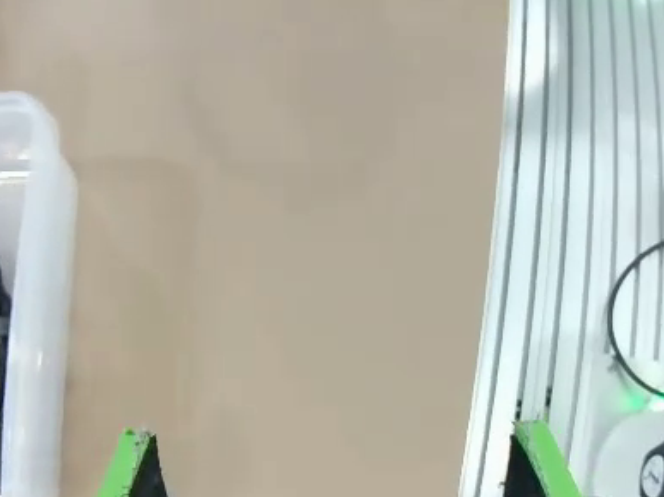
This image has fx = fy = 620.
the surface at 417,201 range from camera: 50.4 cm
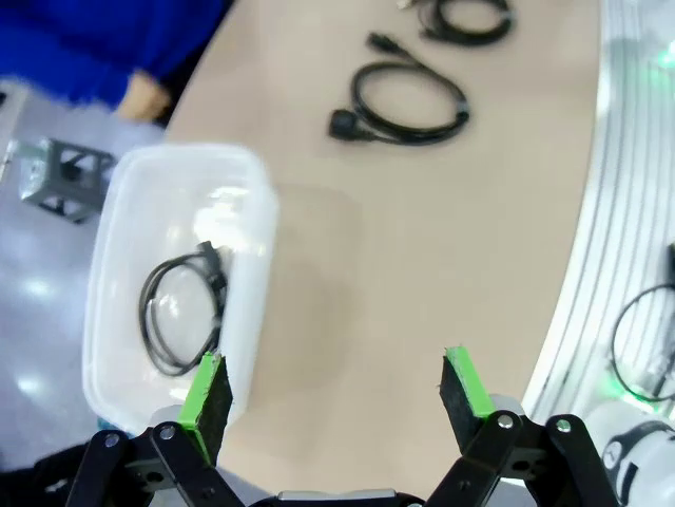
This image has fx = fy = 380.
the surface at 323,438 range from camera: 43.4 cm
